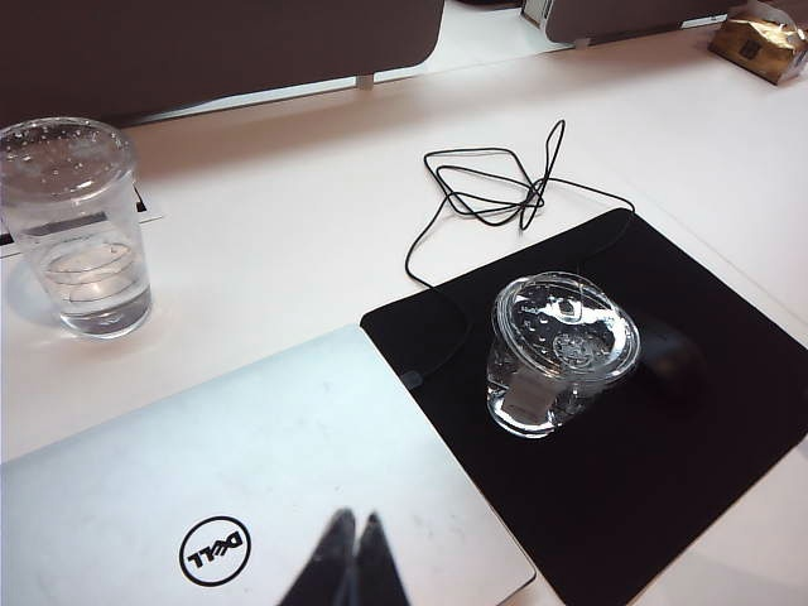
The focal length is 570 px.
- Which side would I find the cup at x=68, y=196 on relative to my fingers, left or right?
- left
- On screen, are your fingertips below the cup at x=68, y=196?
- yes
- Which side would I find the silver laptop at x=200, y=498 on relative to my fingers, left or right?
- left
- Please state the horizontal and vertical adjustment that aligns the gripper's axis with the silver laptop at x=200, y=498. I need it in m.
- left 0.128m, then down 0.203m
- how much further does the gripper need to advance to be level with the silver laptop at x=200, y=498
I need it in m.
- about 0.192m
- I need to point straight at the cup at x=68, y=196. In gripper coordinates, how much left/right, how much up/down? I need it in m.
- left 0.201m, then down 0.032m
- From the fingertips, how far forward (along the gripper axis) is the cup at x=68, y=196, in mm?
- about 268mm
